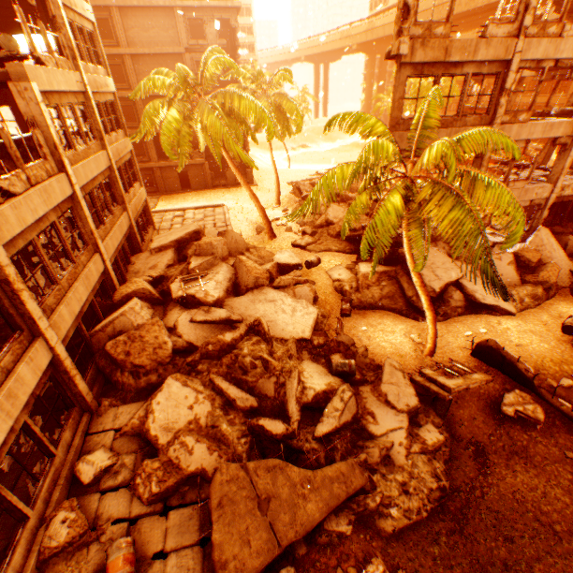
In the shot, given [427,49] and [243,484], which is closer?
[243,484]

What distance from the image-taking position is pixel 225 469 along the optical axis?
6.94 m

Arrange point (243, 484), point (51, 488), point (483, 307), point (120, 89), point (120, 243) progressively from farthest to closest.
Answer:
point (120, 89), point (120, 243), point (483, 307), point (51, 488), point (243, 484)

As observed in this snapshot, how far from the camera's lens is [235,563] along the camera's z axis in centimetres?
603

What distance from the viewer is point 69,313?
362 inches

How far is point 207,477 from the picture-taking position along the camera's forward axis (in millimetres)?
7846

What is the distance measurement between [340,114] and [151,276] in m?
9.79

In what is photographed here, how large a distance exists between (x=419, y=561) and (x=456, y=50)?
16.3m

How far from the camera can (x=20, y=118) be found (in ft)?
55.1

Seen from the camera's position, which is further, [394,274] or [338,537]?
[394,274]

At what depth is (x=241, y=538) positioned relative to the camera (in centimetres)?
626

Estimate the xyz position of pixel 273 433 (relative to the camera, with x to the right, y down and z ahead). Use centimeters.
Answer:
(-33, 391, 796)

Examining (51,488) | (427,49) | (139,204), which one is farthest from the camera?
(139,204)

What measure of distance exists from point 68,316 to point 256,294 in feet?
22.6

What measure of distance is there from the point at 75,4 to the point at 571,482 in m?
25.2

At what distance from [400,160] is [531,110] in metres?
10.5

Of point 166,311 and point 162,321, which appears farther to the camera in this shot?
point 166,311

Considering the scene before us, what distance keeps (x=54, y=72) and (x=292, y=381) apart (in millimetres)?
13380

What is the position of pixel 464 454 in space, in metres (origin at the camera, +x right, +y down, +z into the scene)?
(5.40, 5.08, 8.99)

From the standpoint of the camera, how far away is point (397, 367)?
9.99m

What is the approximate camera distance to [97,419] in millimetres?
9391

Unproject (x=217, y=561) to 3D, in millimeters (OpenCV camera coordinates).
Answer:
(-1369, 5480, 5997)

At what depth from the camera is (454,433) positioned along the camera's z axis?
31.0 feet
